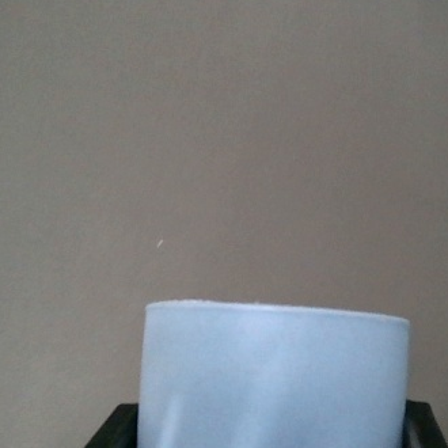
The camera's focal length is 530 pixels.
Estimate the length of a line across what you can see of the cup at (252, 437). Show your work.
Physical size: about 6.5 cm
Opposite edges: (139, 432), (400, 444)
Size in the image = sqrt((400 - 139)^2 + (444 - 432)^2) = 261 px
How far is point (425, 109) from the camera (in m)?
0.503
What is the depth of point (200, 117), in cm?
50.5
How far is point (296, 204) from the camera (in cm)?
52.4
